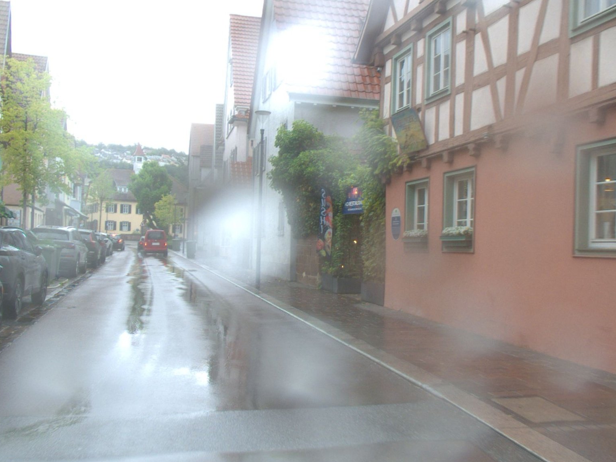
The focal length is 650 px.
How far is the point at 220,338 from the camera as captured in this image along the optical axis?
30.8ft

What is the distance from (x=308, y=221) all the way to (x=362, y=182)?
11.3 ft

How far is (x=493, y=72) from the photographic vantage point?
32.2 ft

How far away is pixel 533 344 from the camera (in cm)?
882

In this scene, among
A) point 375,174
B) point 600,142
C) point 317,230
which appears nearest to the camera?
point 600,142

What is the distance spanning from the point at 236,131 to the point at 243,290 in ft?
71.6

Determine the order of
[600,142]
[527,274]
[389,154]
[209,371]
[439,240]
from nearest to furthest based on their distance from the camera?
[209,371], [600,142], [527,274], [439,240], [389,154]

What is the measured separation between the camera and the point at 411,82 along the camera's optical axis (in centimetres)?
1279

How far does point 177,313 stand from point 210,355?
4.58m

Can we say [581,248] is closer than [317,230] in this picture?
Yes

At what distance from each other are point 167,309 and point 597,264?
841cm

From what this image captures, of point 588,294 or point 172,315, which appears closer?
point 588,294

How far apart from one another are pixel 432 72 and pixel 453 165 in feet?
5.94

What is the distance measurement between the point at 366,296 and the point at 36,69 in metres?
11.4

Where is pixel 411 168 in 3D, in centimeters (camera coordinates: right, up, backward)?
(202, 117, -1274)

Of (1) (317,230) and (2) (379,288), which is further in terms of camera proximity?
(1) (317,230)

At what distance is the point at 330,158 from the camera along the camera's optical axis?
1787cm

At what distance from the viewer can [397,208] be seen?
13427 millimetres

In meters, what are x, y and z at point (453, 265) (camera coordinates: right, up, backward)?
(2.47, -0.56, -11.07)

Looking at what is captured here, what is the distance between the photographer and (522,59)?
913 cm

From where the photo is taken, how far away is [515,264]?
30.6ft

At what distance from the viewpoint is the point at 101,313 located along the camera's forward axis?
12.1m

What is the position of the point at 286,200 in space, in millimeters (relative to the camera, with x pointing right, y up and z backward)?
(-675, 888, -20062)
